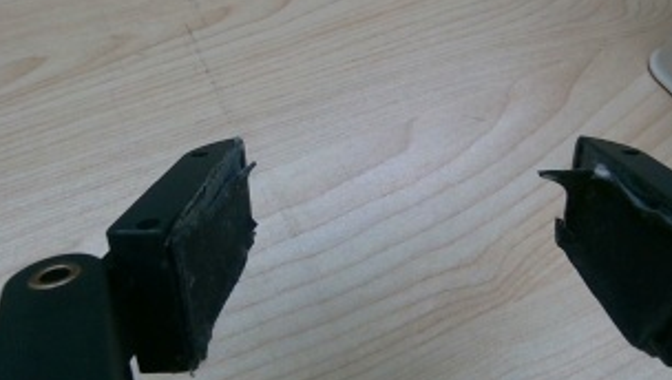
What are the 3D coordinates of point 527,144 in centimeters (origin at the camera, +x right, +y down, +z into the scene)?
(8.3, -2.0, 20.0)

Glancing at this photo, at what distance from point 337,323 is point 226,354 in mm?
37

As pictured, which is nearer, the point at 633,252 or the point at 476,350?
the point at 633,252

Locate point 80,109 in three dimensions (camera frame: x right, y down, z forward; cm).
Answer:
(-10.4, -3.3, 20.6)

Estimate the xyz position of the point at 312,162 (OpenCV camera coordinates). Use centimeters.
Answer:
(-0.9, -1.1, 19.5)

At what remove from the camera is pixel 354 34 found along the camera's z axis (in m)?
0.231

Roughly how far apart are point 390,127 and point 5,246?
0.148 meters

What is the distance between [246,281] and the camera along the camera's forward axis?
0.560 feet

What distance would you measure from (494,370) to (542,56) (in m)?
0.152

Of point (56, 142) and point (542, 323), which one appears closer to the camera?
point (542, 323)

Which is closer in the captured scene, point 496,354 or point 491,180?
point 496,354

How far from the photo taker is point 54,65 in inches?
8.56

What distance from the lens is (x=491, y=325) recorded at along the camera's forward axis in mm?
163

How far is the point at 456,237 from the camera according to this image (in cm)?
17.9

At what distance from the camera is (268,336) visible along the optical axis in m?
0.161

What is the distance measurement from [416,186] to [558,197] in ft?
0.191

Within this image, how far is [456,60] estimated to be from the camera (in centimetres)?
22.3

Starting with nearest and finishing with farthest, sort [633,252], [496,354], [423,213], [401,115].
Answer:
[633,252] < [496,354] < [423,213] < [401,115]

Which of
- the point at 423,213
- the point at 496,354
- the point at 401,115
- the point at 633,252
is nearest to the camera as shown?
the point at 633,252

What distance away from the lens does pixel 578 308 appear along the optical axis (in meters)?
0.165

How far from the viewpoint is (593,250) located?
0.306 ft

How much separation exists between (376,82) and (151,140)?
98mm
